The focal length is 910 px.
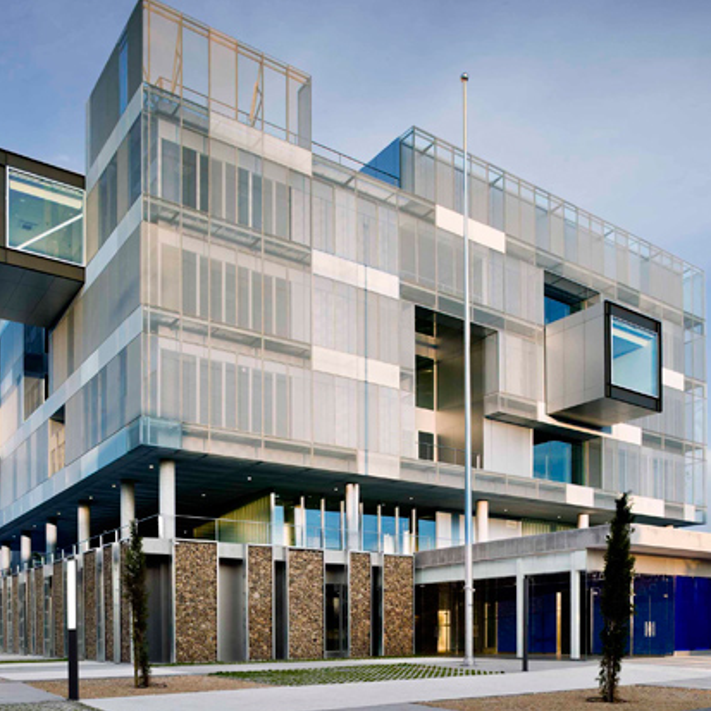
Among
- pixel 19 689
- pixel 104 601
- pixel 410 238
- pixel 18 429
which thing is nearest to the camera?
pixel 19 689

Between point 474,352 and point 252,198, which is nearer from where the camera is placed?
point 252,198

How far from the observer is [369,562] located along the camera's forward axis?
3854cm

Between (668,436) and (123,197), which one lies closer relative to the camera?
(123,197)

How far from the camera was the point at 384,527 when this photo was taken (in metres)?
45.0

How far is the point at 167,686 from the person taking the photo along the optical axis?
21.3 meters

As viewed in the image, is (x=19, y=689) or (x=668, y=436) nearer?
(x=19, y=689)

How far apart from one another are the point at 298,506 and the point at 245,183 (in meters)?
15.1

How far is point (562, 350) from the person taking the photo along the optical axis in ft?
157

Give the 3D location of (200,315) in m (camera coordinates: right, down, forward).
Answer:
(-5.88, -1.50, 34.36)

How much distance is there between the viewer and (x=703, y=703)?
1768 cm

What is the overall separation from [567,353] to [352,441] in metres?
14.9

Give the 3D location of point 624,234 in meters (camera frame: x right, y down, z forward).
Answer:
(16.04, -7.19, 55.01)

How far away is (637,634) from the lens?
114ft

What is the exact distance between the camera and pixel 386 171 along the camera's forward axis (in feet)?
150

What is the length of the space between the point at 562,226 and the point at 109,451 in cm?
2859

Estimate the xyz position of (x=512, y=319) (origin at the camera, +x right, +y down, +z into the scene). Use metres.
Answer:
(7.98, -1.84, 46.66)

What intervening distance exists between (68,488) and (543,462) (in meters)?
25.1

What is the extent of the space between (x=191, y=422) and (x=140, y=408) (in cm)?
199

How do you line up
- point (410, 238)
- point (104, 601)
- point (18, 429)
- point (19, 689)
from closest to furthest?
point (19, 689)
point (104, 601)
point (410, 238)
point (18, 429)

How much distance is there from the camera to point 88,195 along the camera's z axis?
40.2 meters

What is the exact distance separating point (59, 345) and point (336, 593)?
1855cm

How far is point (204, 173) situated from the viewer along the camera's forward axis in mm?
35535
